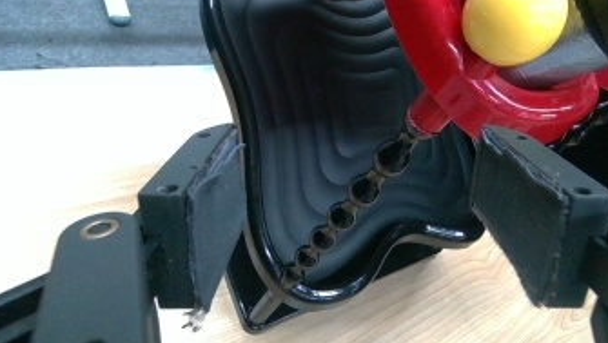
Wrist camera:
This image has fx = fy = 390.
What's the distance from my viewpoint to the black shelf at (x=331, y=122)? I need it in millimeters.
351mm
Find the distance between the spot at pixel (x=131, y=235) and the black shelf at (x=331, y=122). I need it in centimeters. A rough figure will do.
29cm
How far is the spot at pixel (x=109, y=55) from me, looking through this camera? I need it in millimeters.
1325mm
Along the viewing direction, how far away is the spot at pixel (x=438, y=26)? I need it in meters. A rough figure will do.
0.13m
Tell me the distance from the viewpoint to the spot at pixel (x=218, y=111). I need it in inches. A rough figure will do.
20in
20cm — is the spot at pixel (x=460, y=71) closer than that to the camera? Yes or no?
yes
